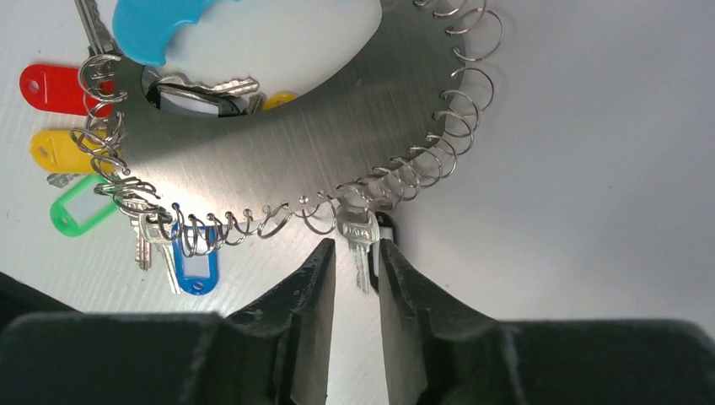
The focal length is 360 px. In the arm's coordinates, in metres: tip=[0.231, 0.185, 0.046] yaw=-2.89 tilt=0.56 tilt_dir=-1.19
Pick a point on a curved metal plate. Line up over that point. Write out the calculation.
Curved metal plate: at (222, 164)
Spot straight below the gripper: (362, 212)
Offset right in the picture ≈ -0.072 m
Offset up in the picture ≈ 0.023 m
Picture right, in the arm's axes = (cos(yaw), sin(yaw)) = (cos(-2.89), sin(-2.89)) = (-0.969, -0.249)
Picture up, in the arm's axes = (-sin(yaw), cos(yaw)) = (0.249, -0.969)
Move = offset right × picture right + offset up × picture up = -0.072 × (-0.969, -0.249) + 0.023 × (0.249, -0.969) = (0.075, -0.004) m
Target = tip + move = (0.231, 0.185) + (0.075, -0.004) = (0.306, 0.181) m
Distance to move = √(0.075² + (-0.004)²) = 0.075 m
Lined up before the move (within 0.02 m)? 0.075 ≥ 0.02, so no
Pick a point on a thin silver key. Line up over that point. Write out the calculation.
Thin silver key: at (358, 225)
Spot straight below the gripper: (362, 212)
Offset right in the picture ≈ -0.002 m
Offset up in the picture ≈ -0.008 m
Picture right, in the arm's axes = (cos(yaw), sin(yaw)) = (cos(-2.89), sin(-2.89)) = (-0.969, -0.249)
Picture up, in the arm's axes = (-sin(yaw), cos(yaw)) = (0.249, -0.969)
Move = offset right × picture right + offset up × picture up = -0.002 × (-0.969, -0.249) + (-0.008) × (0.249, -0.969) = (0.000, 0.008) m
Target = tip + move = (0.231, 0.185) + (0.000, 0.008) = (0.231, 0.193) m
Distance to move = √(0.000² + 0.008²) = 0.008 m
Lined up before the move (within 0.02 m)? 0.008 < 0.02, so yes
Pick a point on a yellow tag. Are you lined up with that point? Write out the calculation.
Yellow tag: at (279, 99)
Spot straight below the gripper: (362, 212)
Offset right in the picture ≈ -0.040 m
Offset up in the picture ≈ 0.055 m
Picture right, in the arm's axes = (cos(yaw), sin(yaw)) = (cos(-2.89), sin(-2.89)) = (-0.969, -0.249)
Picture up, in the arm's axes = (-sin(yaw), cos(yaw)) = (0.249, -0.969)
Move = offset right × picture right + offset up × picture up = -0.040 × (-0.969, -0.249) + 0.055 × (0.249, -0.969) = (0.052, -0.043) m
Target = tip + move = (0.231, 0.185) + (0.052, -0.043) = (0.283, 0.142) m
Distance to move = √(0.052² + (-0.043)²) = 0.067 m
Lined up (within 0.02 m)? 0.067 ≥ 0.02, so no
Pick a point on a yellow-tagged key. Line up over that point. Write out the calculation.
Yellow-tagged key: at (58, 156)
Spot straight below the gripper: (362, 212)
Offset right in the picture ≈ -0.156 m
Offset up in the picture ≈ 0.027 m
Picture right, in the arm's axes = (cos(yaw), sin(yaw)) = (cos(-2.89), sin(-2.89)) = (-0.969, -0.249)
Picture up, in the arm's axes = (-sin(yaw), cos(yaw)) = (0.249, -0.969)
Move = offset right × picture right + offset up × picture up = -0.156 × (-0.969, -0.249) + 0.027 × (0.249, -0.969) = (0.158, 0.013) m
Target = tip + move = (0.231, 0.185) + (0.158, 0.013) = (0.389, 0.198) m
Distance to move = √(0.158² + 0.013²) = 0.159 m
Lined up before the move (within 0.02 m)? 0.159 ≥ 0.02, so no
